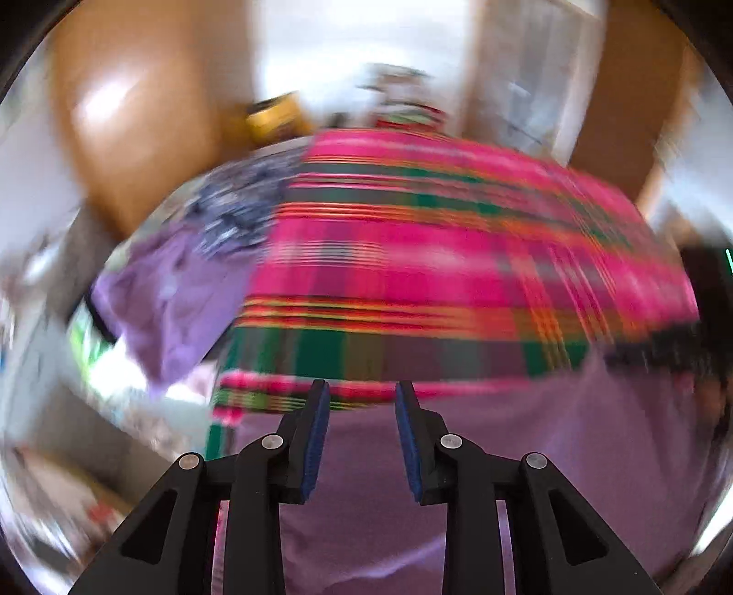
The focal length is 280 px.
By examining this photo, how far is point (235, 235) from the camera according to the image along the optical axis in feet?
1.155

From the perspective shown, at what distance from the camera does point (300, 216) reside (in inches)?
10.77

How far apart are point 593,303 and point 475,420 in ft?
0.685

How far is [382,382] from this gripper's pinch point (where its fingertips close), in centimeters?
5.3

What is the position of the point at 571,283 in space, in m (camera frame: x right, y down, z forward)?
(0.221, -0.034, 0.244)

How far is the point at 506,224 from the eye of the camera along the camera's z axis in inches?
11.42

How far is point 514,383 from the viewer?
183mm

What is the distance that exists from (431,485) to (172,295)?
37.3 cm

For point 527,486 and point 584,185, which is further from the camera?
point 584,185

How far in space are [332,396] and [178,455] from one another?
0.227 meters

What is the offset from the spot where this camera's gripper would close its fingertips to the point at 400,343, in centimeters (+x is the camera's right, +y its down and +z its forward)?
(2.5, -1.5, 6.8)

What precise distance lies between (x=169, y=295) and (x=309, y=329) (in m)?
0.244

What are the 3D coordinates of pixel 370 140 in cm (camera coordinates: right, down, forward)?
(0.8, -28.8, 40.3)

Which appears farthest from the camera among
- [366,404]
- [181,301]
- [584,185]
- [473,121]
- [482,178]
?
[473,121]

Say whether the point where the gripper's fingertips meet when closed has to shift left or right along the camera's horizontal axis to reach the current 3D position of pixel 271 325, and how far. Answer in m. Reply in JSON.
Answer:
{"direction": "left", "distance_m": 0.069}

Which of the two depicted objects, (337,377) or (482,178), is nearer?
(337,377)

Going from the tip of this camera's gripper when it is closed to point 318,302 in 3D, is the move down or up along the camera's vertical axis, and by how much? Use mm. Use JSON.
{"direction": "up", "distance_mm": 44}

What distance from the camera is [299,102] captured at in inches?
40.78

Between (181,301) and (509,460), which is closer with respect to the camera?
(509,460)

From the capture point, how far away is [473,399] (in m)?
0.173

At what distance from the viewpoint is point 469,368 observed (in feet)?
0.621

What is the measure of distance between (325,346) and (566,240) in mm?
324

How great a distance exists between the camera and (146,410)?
26.2 cm

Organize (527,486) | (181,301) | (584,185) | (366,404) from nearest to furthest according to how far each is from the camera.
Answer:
(527,486)
(366,404)
(181,301)
(584,185)

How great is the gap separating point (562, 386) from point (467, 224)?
19.3 centimetres

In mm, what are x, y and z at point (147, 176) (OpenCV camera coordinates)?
(-726, -462, 644)

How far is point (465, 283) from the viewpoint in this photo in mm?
233
